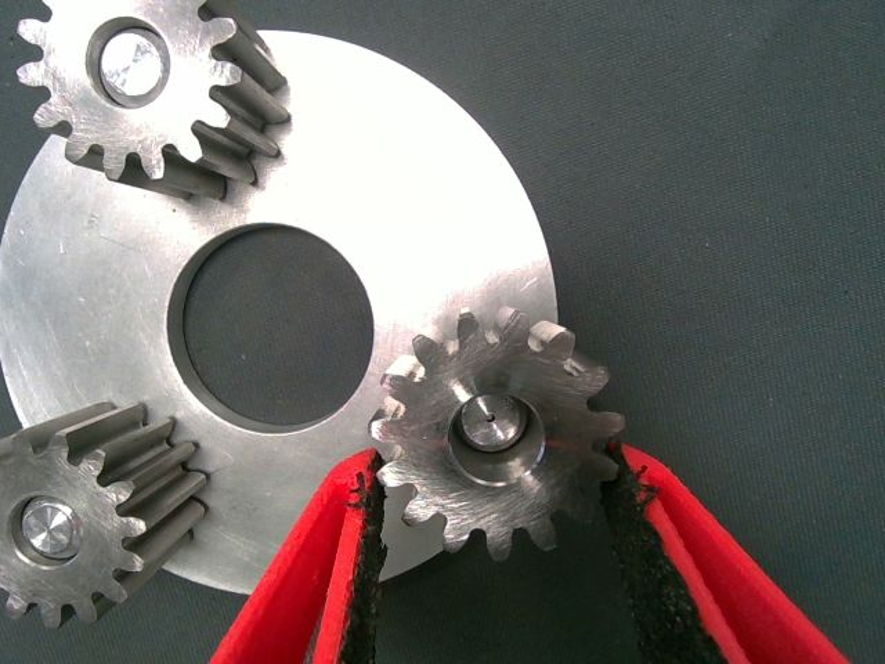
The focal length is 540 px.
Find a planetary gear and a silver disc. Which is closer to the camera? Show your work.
Planetary gear: pixel (161, 103), depth ≈ 9.6 cm
Silver disc: pixel (385, 172), depth ≈ 12.2 cm
Compare the depths: 9.6 < 12.2
Closer to the camera: planetary gear
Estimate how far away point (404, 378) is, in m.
0.084
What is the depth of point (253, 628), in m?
0.061
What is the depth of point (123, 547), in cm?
10.6
